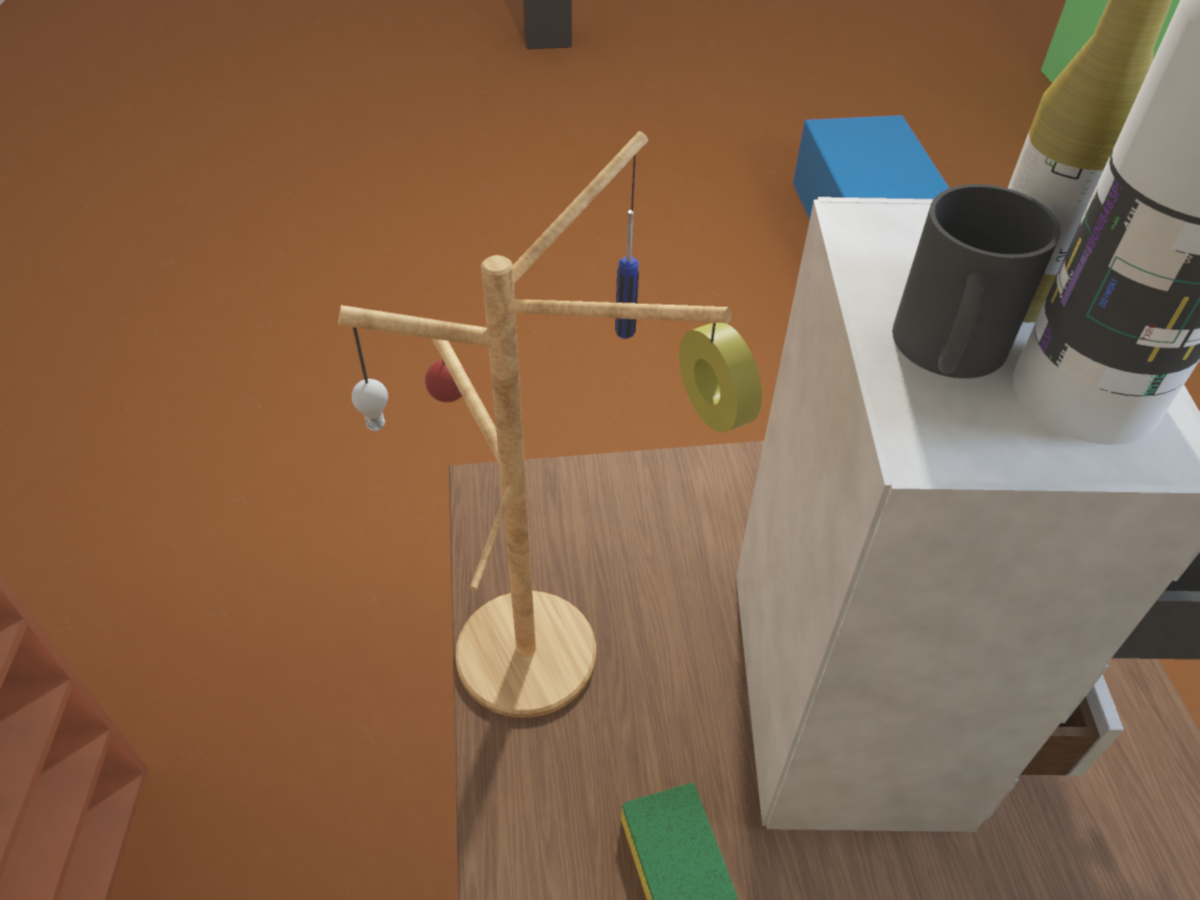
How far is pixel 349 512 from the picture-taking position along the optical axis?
7.027ft

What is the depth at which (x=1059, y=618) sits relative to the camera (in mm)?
648

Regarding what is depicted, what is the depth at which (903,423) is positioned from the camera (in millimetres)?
585

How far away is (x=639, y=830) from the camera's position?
34.70 inches

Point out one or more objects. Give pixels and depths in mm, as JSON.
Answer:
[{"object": "bulb", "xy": [371, 402], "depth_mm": 720}, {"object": "screwdriver", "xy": [627, 285], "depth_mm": 780}]

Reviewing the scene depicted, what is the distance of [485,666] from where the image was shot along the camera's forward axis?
1014mm

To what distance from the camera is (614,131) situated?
10.667 ft

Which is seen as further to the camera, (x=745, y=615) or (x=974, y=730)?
(x=745, y=615)

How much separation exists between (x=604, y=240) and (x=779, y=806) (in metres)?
2.17

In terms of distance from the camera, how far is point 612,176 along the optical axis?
0.69m

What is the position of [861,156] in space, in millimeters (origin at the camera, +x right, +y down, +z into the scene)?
(741, -831, 2756)

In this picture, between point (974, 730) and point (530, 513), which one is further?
point (530, 513)

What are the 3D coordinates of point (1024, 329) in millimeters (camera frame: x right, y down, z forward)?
(282, -80, 646)

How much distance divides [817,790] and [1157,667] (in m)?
0.45

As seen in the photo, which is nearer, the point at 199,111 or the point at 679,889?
the point at 679,889

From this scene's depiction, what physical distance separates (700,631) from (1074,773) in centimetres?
38.2

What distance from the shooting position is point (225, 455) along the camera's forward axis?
7.378 ft

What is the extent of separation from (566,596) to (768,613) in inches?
10.56
